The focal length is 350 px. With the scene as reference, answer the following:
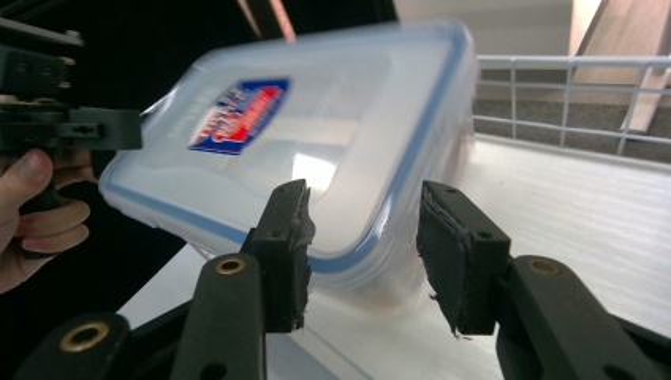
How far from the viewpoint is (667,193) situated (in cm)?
35.4

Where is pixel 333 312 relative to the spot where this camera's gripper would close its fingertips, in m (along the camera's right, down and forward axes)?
(-0.011, 0.127, 0.261)

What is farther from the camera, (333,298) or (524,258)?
(333,298)

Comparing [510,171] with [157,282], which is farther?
[157,282]

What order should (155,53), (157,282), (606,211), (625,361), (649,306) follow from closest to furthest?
(625,361), (649,306), (606,211), (157,282), (155,53)

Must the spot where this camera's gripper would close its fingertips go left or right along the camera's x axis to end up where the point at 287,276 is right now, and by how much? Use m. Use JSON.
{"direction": "left", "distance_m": 0.019}

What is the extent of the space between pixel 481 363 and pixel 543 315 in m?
0.28

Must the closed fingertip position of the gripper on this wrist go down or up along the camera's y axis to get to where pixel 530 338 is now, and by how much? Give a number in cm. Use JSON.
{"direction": "down", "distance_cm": 1.9}

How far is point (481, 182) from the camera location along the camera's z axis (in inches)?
17.56

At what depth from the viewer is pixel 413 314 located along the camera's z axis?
1.119 ft

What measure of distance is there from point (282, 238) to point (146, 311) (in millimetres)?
522

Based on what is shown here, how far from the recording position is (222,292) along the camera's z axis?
0.06 m

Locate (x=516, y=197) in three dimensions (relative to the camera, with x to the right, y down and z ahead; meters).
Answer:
(0.219, 0.009, 0.413)

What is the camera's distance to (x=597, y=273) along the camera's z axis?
1.063 feet

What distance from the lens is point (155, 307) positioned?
1.618ft

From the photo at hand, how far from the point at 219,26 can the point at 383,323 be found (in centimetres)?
123.3

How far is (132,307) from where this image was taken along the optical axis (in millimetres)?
509

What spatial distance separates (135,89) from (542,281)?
4.065 ft

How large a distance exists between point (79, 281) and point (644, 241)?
1317 mm

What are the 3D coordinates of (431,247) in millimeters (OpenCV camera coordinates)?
(27, 16, 96)

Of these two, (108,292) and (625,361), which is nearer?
(625,361)

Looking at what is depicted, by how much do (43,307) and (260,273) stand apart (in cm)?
131.6

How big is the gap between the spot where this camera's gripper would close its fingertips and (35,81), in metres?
0.27

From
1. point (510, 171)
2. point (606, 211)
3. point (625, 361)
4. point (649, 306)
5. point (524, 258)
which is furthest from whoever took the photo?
point (510, 171)

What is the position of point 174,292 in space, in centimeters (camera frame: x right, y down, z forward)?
(-23.4, 15.0, 50.1)

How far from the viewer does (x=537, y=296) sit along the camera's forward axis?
0.06m

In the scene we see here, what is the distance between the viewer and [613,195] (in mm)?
373
